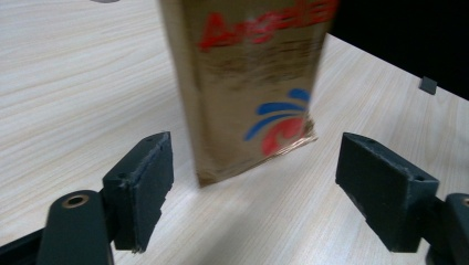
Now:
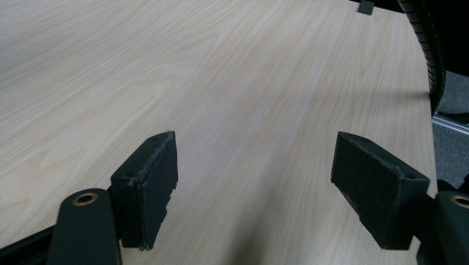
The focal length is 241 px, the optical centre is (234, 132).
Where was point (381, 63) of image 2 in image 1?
[448, 156]
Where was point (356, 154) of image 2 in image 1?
on the gripper
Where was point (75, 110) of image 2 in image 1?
[122, 144]
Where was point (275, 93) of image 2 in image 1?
[336, 170]
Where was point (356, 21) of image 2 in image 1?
[419, 99]
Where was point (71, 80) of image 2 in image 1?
[123, 105]
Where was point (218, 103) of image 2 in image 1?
[274, 169]
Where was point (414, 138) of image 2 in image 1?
out of view
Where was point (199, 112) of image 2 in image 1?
[254, 176]
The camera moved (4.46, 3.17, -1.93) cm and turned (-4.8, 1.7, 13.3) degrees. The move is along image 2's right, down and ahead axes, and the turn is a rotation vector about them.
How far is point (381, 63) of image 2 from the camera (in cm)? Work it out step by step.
Match in image 1: (448, 156)
Lens distortion: small
With the camera's turn undone = (448, 156) rotated by (4.8, -1.7, -13.3) degrees = (434, 88)
Shift in x = 434 - 381 = 53 px
Pixels from centre = 434 - 234 = 200 px
Depth = (focal length * move right - pixels from centre * move ahead) / shift = (241 * 4.46 - 200 * (-1.93)) / 53 = (1074.86 - (-386)) / 53 = 1460.86 / 53 = 27.6 cm
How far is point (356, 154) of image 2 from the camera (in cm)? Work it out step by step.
Match in image 1: it moves with the camera, so can't triangulate
Depth by eye ≈ 8.6 cm
